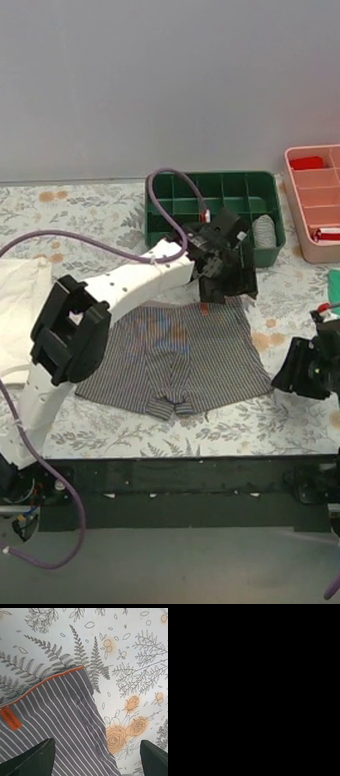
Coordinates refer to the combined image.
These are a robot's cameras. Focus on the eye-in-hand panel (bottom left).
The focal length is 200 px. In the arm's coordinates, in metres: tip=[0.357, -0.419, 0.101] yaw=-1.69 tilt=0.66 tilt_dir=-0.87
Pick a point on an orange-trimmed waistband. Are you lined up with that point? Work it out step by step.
Orange-trimmed waistband: at (18, 700)
Going straight down, the gripper lands at: (65, 711)
Offset right in the image: about -0.045 m
Offset up in the image: about 0.021 m
Image right, in the arm's axes = (cos(yaw), sin(yaw)) = (cos(-1.69), sin(-1.69)) = (-0.119, -0.993)
Image up, in the arm's axes = (-sin(yaw), cos(yaw)) = (0.993, -0.119)
Move = offset right * image right + offset up * image up = -0.045 * (-0.119, -0.993) + 0.021 * (0.993, -0.119) = (0.026, 0.042) m
Target = tip + move = (0.357, -0.419) + (0.026, 0.042) = (0.383, -0.377) m
Distance to move = sqrt(0.026^2 + 0.042^2) = 0.049 m
Lined up (within 0.02 m)? 0.049 >= 0.02, so no
